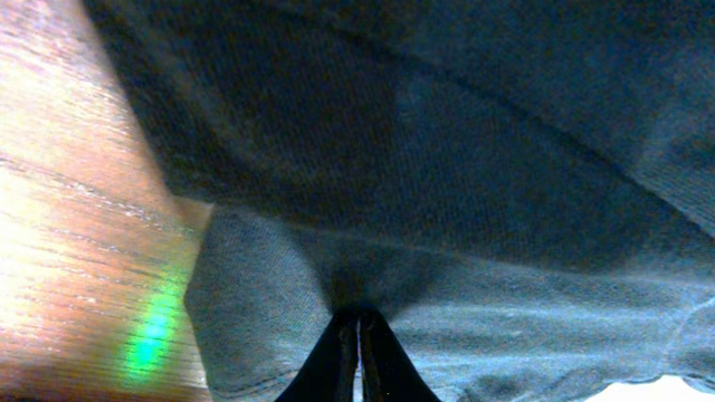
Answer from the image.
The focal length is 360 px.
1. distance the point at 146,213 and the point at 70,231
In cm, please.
around 1.6 cm
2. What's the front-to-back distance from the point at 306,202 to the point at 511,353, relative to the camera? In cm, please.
around 5.2 cm
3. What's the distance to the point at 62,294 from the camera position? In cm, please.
around 8.0 cm
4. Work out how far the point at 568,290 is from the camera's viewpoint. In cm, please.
around 9.0 cm
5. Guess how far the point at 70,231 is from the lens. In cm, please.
around 6.6 cm
